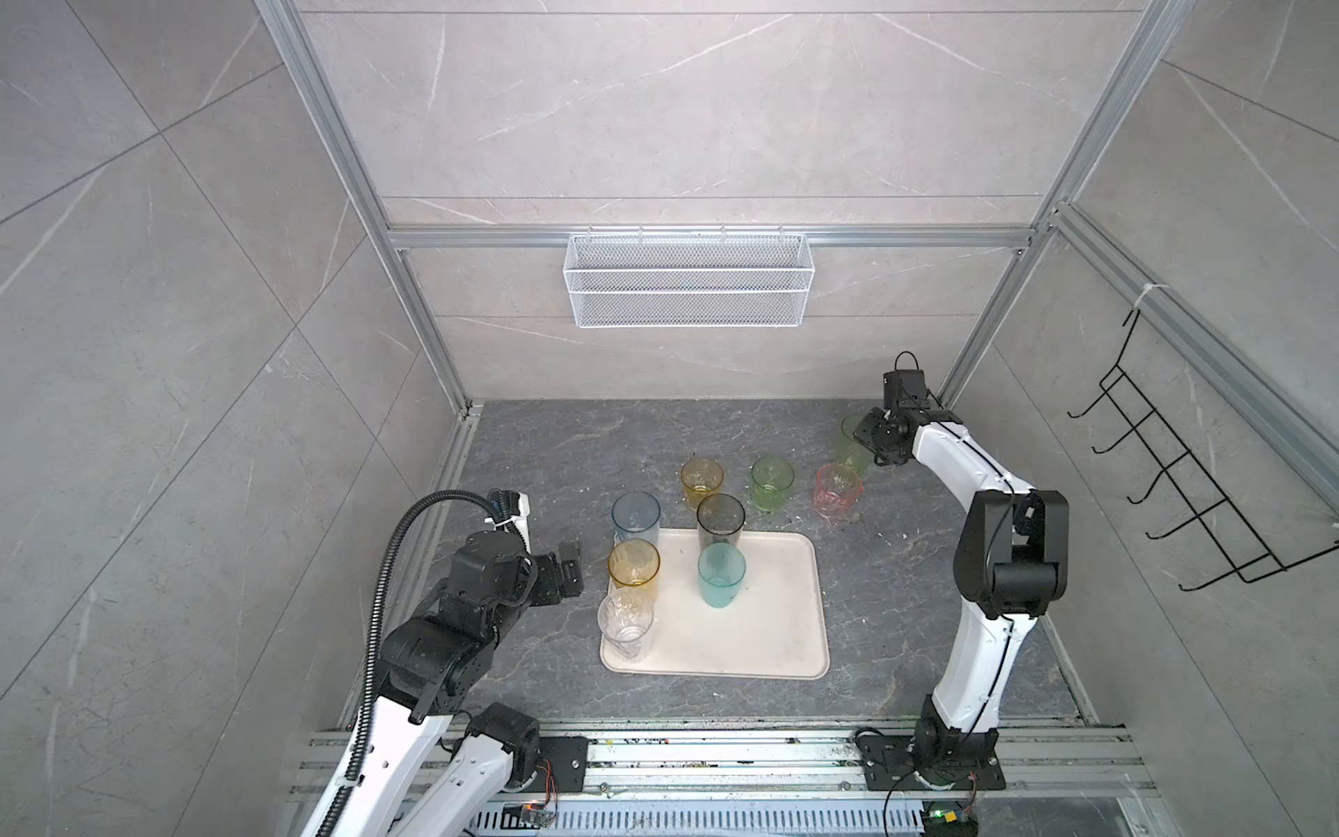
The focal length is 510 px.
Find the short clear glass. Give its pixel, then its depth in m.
(624, 627), 0.879 m
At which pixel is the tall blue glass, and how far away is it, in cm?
(637, 508), 87.4 cm
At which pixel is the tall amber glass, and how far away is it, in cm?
(638, 560), 86.4 cm
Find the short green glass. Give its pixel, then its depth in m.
(770, 480), 1.046 m
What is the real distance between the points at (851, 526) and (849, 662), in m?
0.27
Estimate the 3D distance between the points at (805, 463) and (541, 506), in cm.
57.3
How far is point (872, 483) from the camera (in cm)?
108.5
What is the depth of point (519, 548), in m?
0.51
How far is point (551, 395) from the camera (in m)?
1.26
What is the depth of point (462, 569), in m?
0.49
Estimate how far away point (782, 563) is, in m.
0.96
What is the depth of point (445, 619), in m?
0.50
